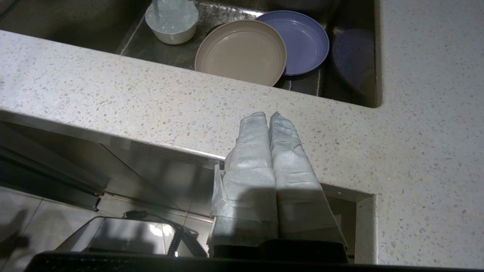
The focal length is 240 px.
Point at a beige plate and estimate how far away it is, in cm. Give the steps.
Pixel: (241, 54)
Edge pixels: (203, 40), (286, 58)
Apparent span = √((286 - 203)² + (58 - 40)²) = 85 px
Real span ≈ 18.3 cm
Distance from the camera = focal length × real span / apparent span = 240 × 18.3 / 85 = 51.7 cm
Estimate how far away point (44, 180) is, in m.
0.671
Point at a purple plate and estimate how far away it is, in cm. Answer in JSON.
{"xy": [301, 31], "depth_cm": 56.9}
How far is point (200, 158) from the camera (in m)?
0.239
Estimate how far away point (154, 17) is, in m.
0.543
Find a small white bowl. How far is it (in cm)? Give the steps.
Pixel: (174, 31)
Edge pixels: (146, 22), (197, 22)
Apparent span = 197 - 146 = 51 px
Real span ≈ 11.2 cm
Distance from the camera = focal length × real span / apparent span = 240 × 11.2 / 51 = 52.7 cm
